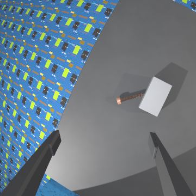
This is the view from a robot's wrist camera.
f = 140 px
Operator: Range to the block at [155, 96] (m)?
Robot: 0.253m, roughly.
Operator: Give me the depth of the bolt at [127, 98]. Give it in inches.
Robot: Looks like 11.4in.
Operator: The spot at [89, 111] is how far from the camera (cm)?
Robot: Roughly 32.5cm.
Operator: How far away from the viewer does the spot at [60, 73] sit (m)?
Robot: Roughly 1.348m.
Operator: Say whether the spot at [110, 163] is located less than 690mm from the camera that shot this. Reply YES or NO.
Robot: YES
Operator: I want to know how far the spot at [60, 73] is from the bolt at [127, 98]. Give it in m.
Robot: About 1.166m.
